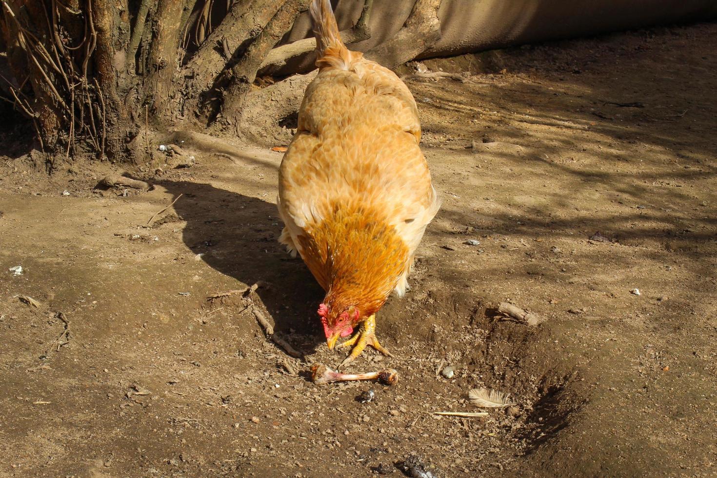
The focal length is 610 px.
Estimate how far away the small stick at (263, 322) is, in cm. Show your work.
Endpoints: (254, 309), (272, 335)
Real span ≈ 17.9 cm
Apparent span = √((272 − 254)² + (335 − 309)²) = 32 px
Depth = focal length × real span / apparent span = 610 × 17.9 / 32 = 341.2 cm
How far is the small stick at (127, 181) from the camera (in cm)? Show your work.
Endpoints: (100, 182), (149, 186)
Real span ≈ 37.4 cm
Apparent span = √((149 − 100)² + (186 − 182)²) = 49 px
Depth = focal length × real span / apparent span = 610 × 37.4 / 49 = 465.6 cm
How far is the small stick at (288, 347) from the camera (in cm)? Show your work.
Endpoints: (271, 335), (301, 358)
Real span ≈ 21.2 cm
Apparent span = √((301 − 271)² + (358 − 335)²) = 38 px
Depth = focal length × real span / apparent span = 610 × 21.2 / 38 = 340.3 cm
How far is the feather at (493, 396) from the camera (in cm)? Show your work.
Endpoints: (468, 396), (513, 403)
Real span ≈ 22.9 cm
Apparent span = √((513 − 468)² + (403 − 396)²) = 46 px
Depth = focal length × real span / apparent span = 610 × 22.9 / 46 = 303.7 cm
